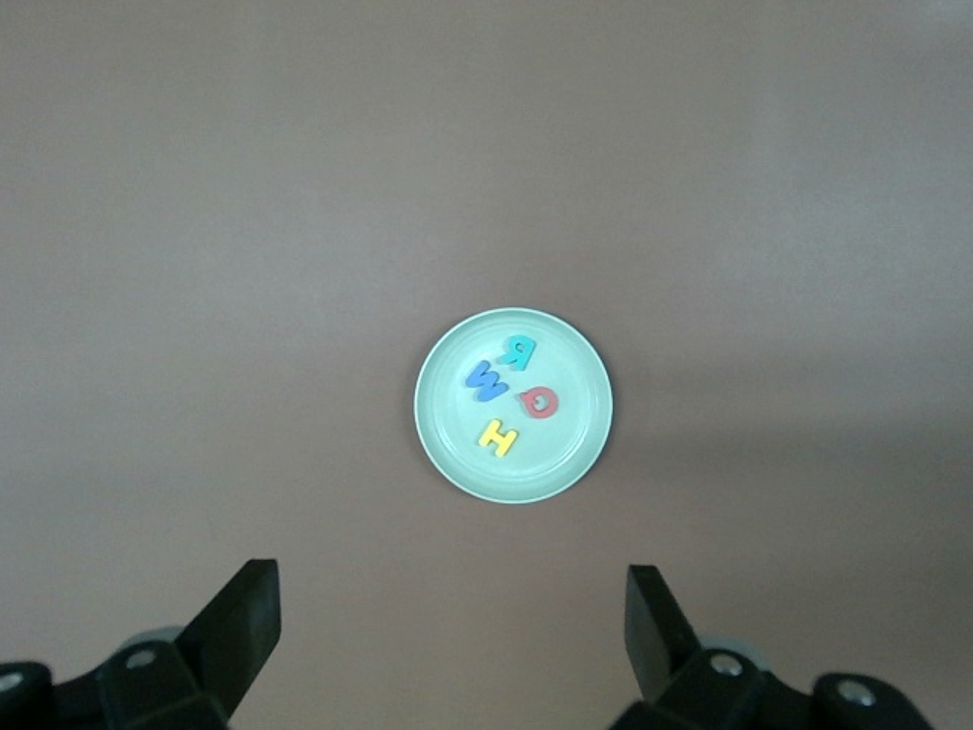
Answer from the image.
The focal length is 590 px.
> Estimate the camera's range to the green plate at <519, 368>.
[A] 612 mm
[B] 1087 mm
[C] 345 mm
A
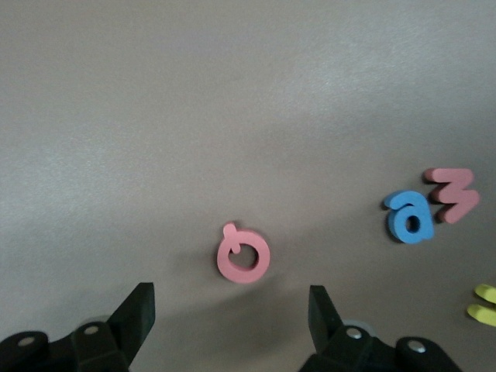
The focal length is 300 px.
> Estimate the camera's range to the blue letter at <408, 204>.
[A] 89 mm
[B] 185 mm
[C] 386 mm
B
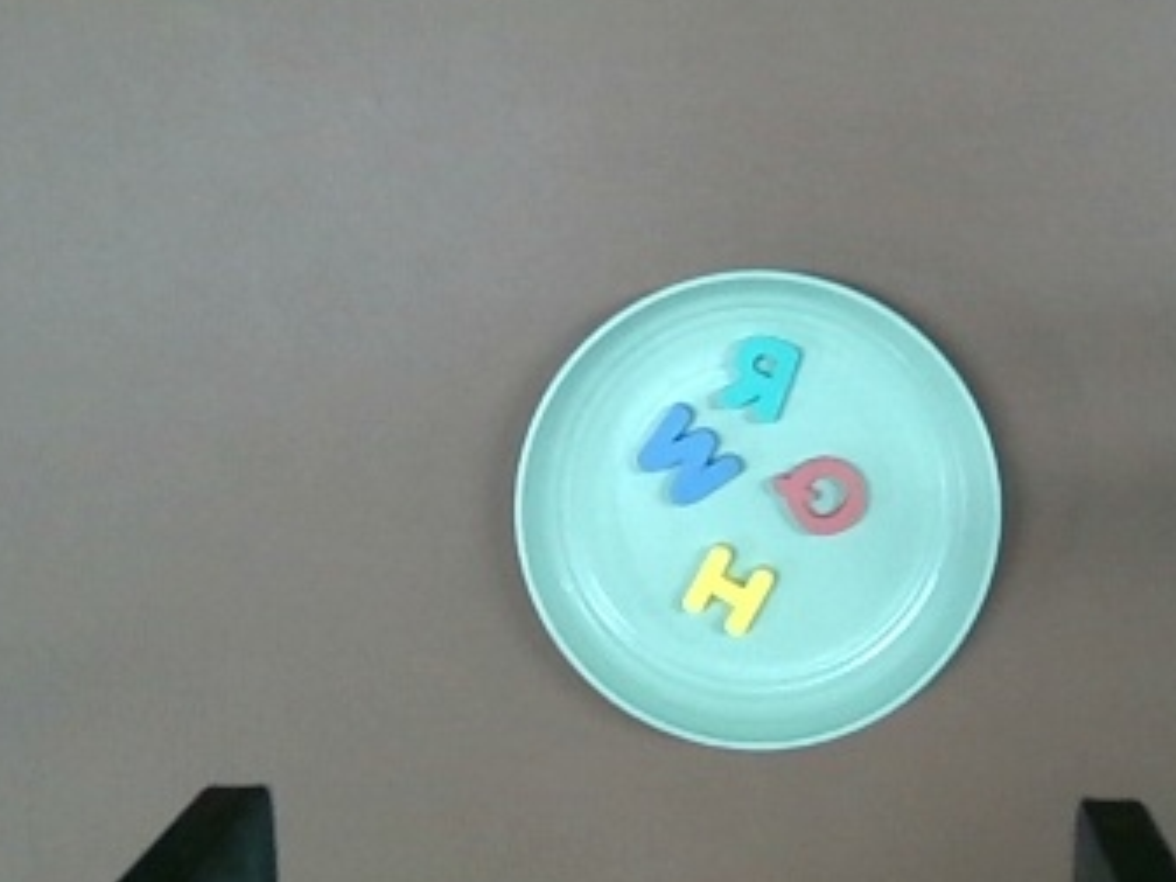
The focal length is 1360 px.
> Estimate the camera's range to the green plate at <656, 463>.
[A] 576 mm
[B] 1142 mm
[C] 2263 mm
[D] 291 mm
A
